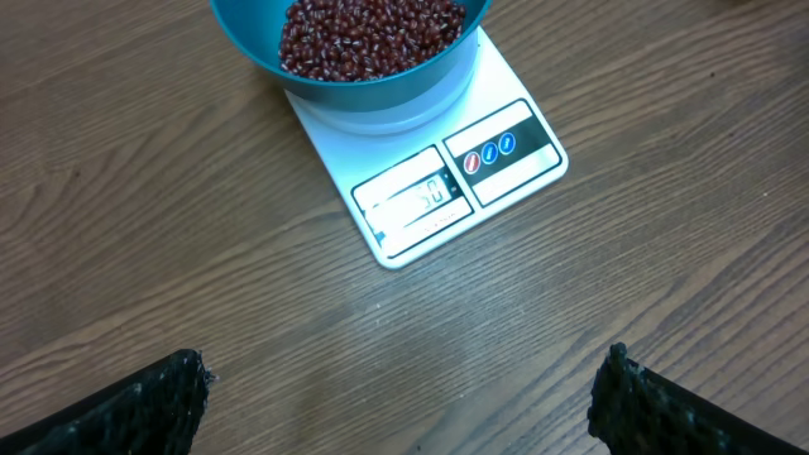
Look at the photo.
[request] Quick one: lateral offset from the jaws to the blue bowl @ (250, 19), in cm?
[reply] 9.7 cm to the left.
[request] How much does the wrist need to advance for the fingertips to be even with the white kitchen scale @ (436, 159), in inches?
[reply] About 8.1 in, forward only.
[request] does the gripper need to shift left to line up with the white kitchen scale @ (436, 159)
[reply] No
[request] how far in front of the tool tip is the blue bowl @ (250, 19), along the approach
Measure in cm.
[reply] That'd be 21.7 cm.
